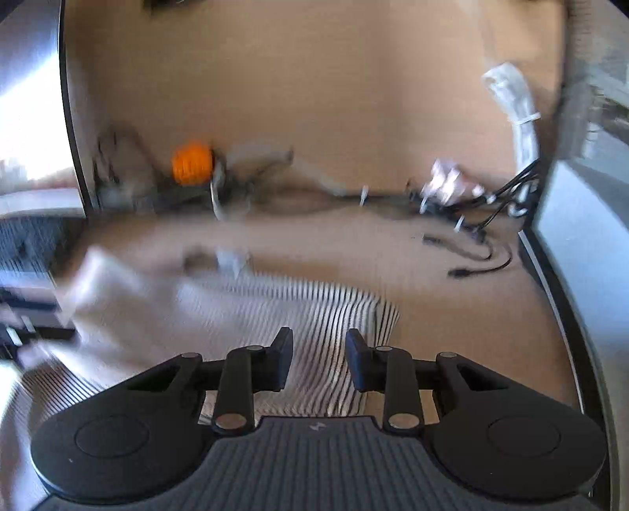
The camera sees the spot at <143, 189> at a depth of 16.1 inches.
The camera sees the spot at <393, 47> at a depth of 9.8 inches.
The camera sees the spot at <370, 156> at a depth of 13.4 inches.
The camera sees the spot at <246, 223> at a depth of 13.8 inches.
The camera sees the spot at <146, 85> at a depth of 12.6 inches.
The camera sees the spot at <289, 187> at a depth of 13.8 inches.
